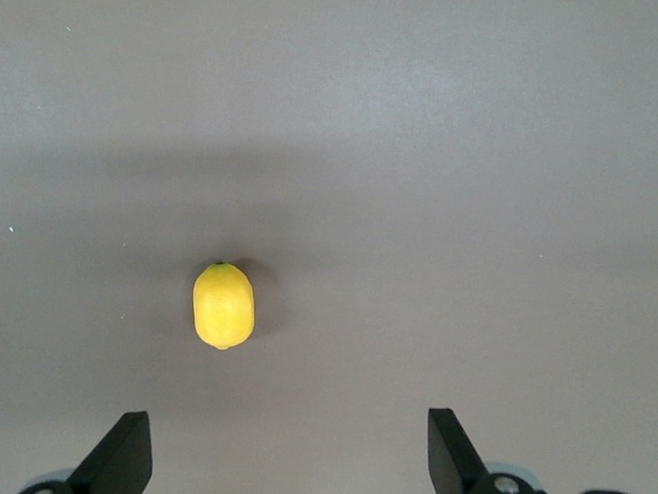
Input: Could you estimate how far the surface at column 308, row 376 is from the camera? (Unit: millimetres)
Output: 537 mm
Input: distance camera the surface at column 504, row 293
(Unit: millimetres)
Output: 518 mm
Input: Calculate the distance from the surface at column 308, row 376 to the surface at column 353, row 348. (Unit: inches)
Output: 2.4 in
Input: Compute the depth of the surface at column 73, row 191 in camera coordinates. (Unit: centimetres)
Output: 47.6 cm
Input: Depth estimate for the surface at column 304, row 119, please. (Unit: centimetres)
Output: 46.6 cm
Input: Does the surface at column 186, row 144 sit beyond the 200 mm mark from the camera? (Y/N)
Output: Y
